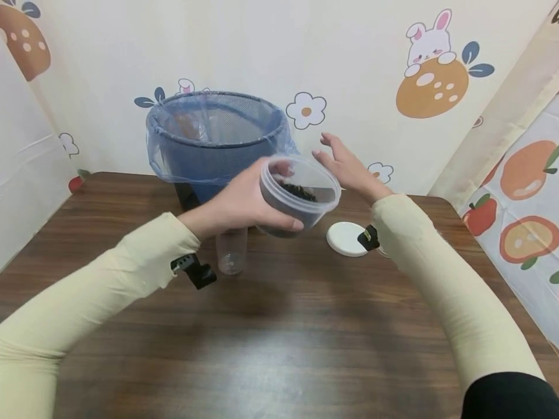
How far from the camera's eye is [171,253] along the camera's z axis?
0.884ft

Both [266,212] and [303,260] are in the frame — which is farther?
[303,260]

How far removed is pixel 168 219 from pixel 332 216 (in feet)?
1.584

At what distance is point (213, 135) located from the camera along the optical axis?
0.598 meters

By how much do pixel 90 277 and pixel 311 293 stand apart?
0.368 metres

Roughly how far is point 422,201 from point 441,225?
0.319 ft

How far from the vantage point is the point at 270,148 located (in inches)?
17.49

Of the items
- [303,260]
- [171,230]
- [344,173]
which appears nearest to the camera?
[171,230]

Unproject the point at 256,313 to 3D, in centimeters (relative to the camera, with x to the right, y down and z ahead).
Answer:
(-4.0, 20.2, 46.9)

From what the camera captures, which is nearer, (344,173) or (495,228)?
(344,173)

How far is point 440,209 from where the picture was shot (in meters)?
0.768

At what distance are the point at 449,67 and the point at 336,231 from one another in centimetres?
42.0

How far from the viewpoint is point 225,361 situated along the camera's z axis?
413 mm

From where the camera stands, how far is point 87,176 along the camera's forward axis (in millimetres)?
689

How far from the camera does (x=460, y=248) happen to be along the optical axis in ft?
2.144

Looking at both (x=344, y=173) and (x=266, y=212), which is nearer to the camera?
(x=266, y=212)

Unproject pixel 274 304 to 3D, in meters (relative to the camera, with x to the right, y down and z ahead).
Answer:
(-0.008, 0.190, 0.483)

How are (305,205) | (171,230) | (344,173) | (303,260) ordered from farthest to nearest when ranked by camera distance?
(303,260), (344,173), (305,205), (171,230)

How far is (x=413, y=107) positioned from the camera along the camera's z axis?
1.964 feet

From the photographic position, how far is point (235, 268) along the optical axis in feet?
1.783

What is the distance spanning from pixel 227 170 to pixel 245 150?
52 millimetres

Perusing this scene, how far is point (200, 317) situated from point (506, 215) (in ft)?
2.219

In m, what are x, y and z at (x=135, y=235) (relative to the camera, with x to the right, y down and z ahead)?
(-0.147, 0.029, 0.269)
